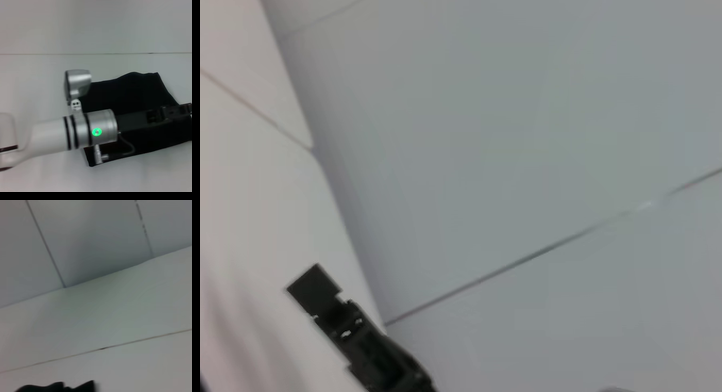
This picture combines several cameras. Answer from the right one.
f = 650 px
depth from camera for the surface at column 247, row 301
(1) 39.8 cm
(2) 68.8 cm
1
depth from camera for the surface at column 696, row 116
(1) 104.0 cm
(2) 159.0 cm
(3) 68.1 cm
3
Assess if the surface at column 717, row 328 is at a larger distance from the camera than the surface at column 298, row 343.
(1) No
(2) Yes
2
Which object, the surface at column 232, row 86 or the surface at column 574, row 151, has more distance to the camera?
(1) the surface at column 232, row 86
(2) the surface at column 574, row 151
2
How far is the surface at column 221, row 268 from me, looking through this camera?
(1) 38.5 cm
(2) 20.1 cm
1
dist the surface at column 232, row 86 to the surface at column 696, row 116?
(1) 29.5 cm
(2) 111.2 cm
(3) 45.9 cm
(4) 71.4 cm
3
